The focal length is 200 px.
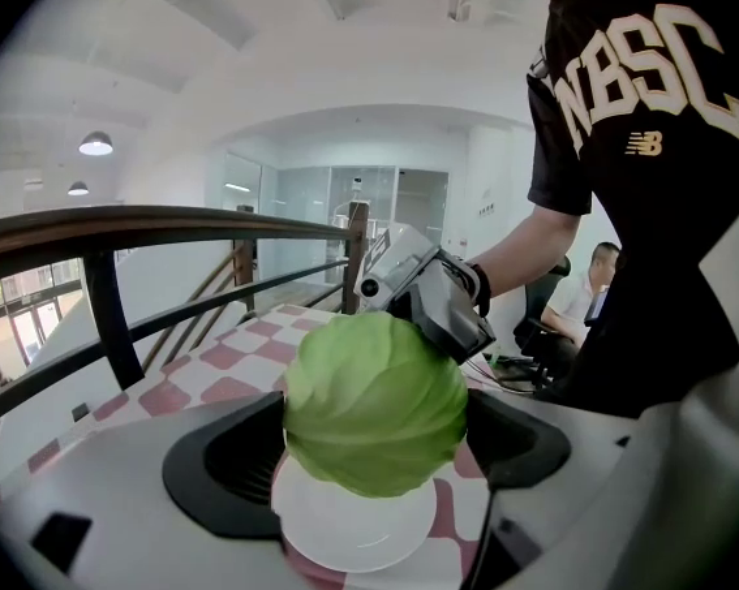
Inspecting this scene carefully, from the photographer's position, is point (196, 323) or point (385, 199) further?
point (385, 199)

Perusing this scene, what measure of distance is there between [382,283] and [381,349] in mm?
109

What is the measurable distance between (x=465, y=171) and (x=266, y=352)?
356.2 cm

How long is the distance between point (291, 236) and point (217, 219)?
1.132ft

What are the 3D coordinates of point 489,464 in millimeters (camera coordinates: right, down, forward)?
(57, 82, 67)

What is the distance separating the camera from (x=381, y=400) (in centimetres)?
6.2

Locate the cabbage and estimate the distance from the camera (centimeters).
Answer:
(376, 407), 6.1 centimeters

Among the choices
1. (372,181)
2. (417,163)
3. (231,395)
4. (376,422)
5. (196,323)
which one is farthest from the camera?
(372,181)

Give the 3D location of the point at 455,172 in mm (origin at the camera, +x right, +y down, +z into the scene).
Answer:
(1361, -1977, 2708)

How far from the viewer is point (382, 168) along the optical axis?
10.312ft

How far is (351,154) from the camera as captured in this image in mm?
2991

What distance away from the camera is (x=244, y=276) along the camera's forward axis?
212.8cm

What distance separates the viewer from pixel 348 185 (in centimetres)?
338.1

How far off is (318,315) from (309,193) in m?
3.713

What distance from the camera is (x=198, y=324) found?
156.6 cm

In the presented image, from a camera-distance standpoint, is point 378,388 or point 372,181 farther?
point 372,181

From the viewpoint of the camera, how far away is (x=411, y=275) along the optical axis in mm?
163

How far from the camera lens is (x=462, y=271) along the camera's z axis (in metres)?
0.169

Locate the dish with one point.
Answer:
[351,537]
